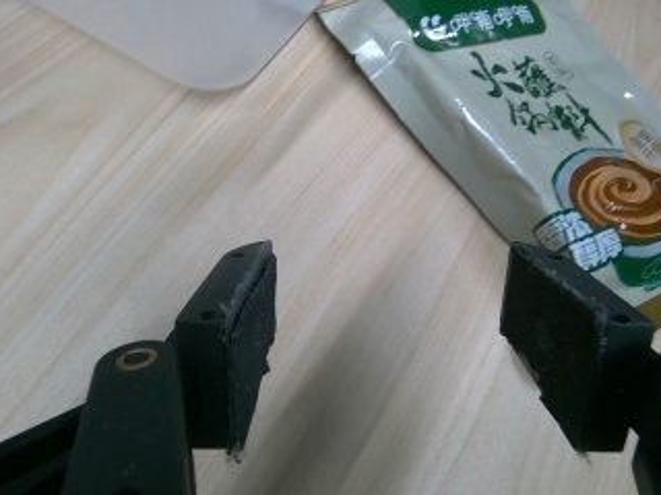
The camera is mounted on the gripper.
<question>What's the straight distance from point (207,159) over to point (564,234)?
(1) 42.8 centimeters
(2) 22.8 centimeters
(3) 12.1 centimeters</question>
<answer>3</answer>
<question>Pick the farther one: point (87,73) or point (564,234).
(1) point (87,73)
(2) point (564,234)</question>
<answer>1</answer>
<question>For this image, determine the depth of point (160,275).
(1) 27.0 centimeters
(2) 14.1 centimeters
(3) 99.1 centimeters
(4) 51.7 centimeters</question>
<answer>2</answer>
